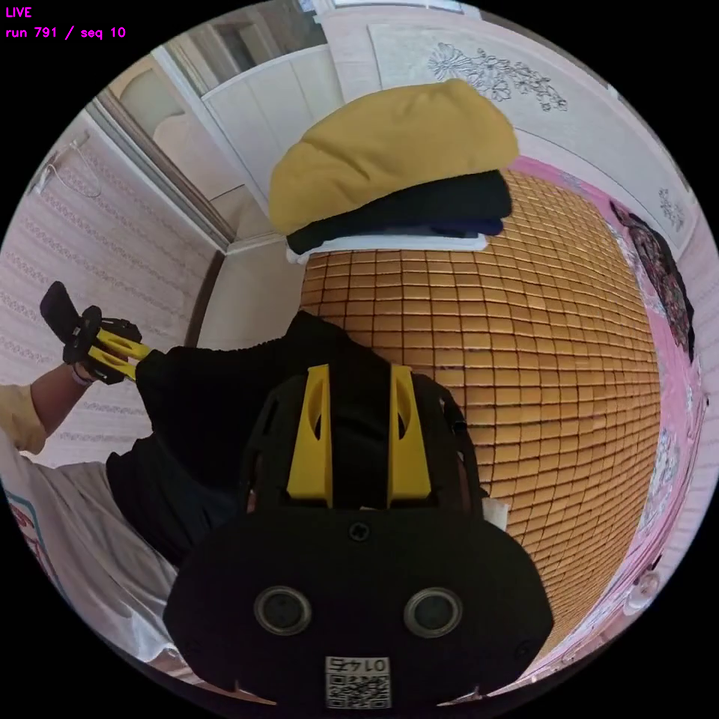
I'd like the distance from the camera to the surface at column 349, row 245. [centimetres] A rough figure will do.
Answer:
about 24 cm
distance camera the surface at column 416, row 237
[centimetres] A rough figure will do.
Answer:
about 23 cm
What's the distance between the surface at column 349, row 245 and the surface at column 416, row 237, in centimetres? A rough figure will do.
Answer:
about 9 cm
